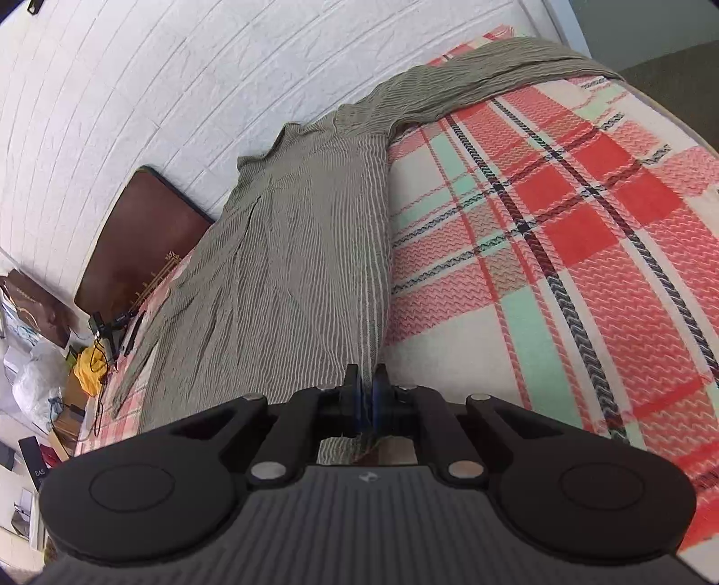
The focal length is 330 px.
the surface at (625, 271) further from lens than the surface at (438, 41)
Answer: no
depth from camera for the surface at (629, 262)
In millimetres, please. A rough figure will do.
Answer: 129 mm
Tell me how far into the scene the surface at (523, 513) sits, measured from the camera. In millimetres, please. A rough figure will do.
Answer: 44 mm
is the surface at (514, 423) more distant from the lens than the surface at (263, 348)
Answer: no
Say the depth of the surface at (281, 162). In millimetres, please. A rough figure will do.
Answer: 522 mm
